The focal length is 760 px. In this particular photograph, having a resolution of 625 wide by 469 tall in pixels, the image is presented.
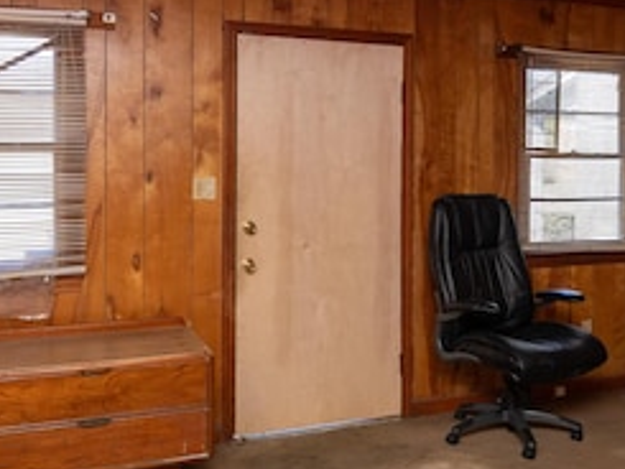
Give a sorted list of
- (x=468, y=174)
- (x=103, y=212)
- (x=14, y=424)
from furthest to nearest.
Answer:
(x=468, y=174), (x=103, y=212), (x=14, y=424)

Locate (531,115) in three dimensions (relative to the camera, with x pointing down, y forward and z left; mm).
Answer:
(-669, 4142, -1236)

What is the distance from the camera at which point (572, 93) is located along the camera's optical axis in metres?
4.24

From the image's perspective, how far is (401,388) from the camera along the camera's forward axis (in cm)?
399

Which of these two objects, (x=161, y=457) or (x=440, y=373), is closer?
(x=161, y=457)

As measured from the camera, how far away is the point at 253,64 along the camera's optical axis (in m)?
3.61

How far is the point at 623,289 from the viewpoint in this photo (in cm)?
440

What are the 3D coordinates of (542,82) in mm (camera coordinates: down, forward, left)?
(-860, 4154, -1301)

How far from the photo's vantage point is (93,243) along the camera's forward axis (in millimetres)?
3393

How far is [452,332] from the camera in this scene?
3603mm

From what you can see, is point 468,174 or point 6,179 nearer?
point 6,179

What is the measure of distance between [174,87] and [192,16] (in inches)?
13.6

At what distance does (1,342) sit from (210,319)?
0.90m

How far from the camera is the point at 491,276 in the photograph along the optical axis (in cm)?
376

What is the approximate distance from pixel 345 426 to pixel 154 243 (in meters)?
1.34

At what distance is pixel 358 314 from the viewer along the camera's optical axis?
3886 millimetres

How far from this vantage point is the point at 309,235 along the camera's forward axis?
3776mm

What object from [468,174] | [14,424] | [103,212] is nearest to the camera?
[14,424]

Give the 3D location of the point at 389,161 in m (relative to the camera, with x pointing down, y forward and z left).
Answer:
(-0.38, 3.89, -0.40)

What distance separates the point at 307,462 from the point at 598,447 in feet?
4.43

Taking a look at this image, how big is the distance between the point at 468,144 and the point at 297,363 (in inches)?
57.6

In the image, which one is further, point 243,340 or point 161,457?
point 243,340

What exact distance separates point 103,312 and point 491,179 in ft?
6.92
